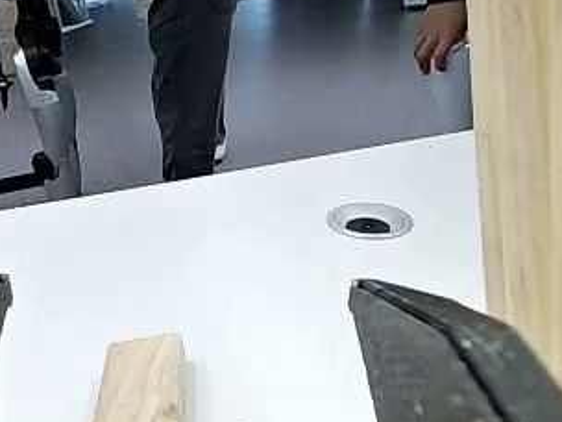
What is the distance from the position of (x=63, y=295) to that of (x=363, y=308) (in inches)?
10.92

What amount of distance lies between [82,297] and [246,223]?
0.465ft

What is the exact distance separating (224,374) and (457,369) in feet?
0.71

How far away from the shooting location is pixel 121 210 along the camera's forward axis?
0.44 m

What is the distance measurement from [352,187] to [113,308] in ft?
0.79

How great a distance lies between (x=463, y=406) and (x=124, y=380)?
0.643 ft

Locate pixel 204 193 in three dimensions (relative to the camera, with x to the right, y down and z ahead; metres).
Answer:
(-0.065, -0.015, 0.470)

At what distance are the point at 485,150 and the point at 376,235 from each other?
24.7 centimetres

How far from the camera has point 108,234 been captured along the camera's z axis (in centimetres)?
40.4

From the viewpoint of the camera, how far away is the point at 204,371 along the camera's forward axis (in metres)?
0.27

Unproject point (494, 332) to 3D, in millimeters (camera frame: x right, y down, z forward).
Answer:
(25, 15, 71)

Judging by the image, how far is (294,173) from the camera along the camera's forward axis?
51.2cm

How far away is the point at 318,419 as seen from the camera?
0.24 m

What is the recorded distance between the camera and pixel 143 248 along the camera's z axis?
0.38m

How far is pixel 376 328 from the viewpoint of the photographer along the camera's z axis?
0.09 metres

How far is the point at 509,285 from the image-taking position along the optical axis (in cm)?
16.8

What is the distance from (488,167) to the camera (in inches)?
6.37

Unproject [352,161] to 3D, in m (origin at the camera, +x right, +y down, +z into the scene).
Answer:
(0.063, -0.044, 0.536)
